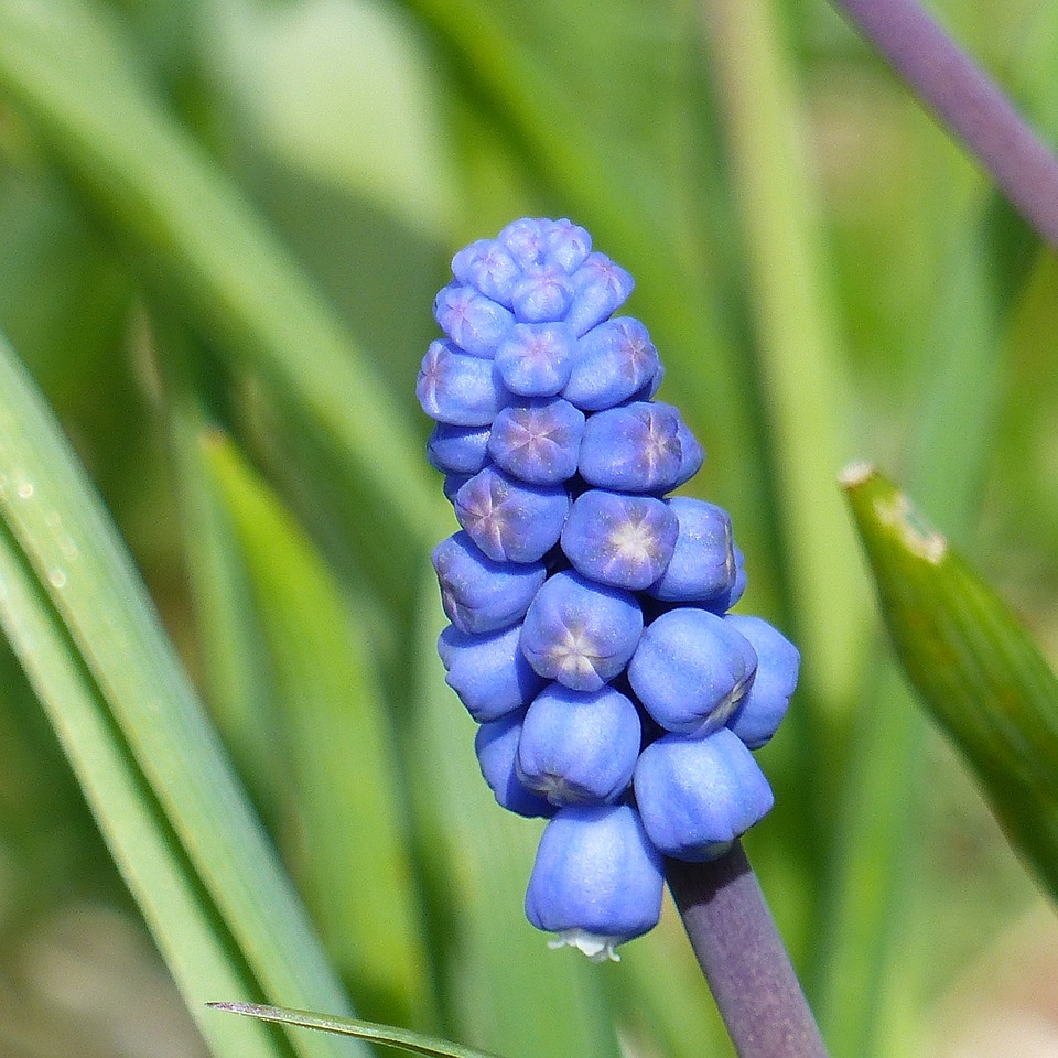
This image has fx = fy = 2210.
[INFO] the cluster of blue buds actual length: 0.9 in
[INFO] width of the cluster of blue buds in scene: 0.4 in
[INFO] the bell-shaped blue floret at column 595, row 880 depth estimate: 2.8 in
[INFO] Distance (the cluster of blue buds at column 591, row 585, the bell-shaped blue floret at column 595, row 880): 0.4 in
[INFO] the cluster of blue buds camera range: 2.7 in
